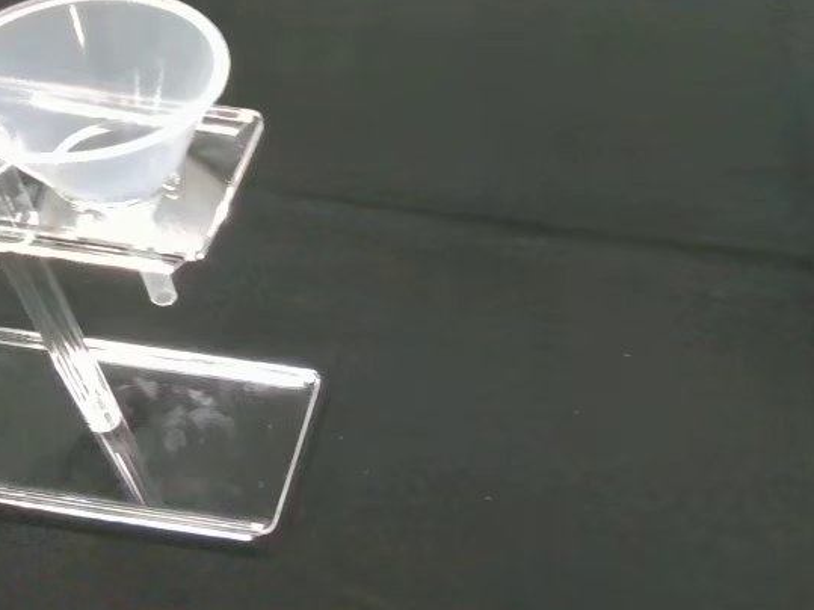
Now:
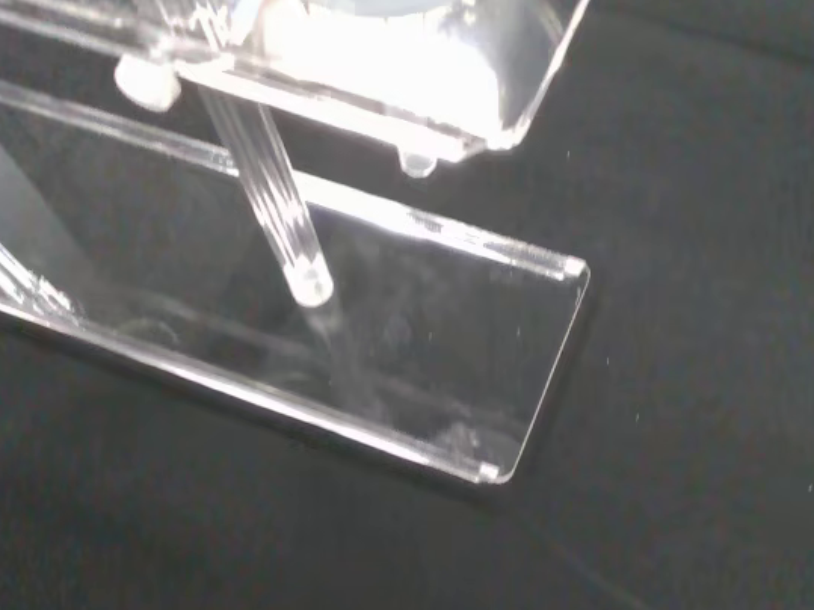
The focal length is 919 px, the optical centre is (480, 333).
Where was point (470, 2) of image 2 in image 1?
[170, 188]
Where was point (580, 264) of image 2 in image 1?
[312, 371]
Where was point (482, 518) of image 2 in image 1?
[254, 564]
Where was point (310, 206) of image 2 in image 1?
[95, 361]
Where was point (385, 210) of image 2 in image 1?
[157, 355]
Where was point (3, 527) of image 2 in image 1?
out of view
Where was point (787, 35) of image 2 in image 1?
[446, 200]
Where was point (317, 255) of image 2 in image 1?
[105, 391]
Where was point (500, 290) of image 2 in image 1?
[254, 399]
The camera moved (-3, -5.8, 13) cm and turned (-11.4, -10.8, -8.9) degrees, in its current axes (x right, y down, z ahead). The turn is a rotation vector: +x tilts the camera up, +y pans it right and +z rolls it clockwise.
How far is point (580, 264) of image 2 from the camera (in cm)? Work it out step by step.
Same point in image 1: (312, 371)
Lens distortion: small
With the camera's turn undone = (312, 371) rotated by (11.4, 10.8, 8.9) degrees = (496, 175)
Shift in y = 175 - 264 = -89 px
Pixels from centre = 175 - 333 = -158 px
Depth = (focal length × move down - pixels from centre × move ahead) / shift = (919 × (-5.8) - (-158) × 13) / (-89) = (-5330.2 - (-2054)) / (-89) = -3276.2 / (-89) = 36.8 cm
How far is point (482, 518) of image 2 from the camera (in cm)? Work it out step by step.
Same point in image 1: (254, 564)
Lens distortion: small
With the camera's turn undone = (254, 564) rotated by (11.4, 10.8, 8.9) degrees = (418, 350)
Shift in y = 350 - 518 = -168 px
Pixels from centre = 350 - 333 = 17 px
Depth = (focal length × move down - pixels from centre × move ahead) / shift = (919 × (-5.8) - 17 × 13) / (-168) = (-5330.2 - 221) / (-168) = -5551.2 / (-168) = 33.0 cm
